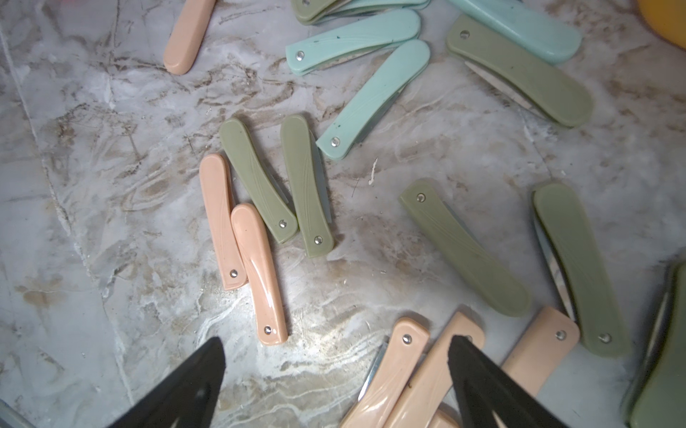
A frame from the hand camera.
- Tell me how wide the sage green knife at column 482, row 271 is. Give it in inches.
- 0.8 in
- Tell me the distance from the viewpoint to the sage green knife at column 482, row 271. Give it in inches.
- 5.9 in
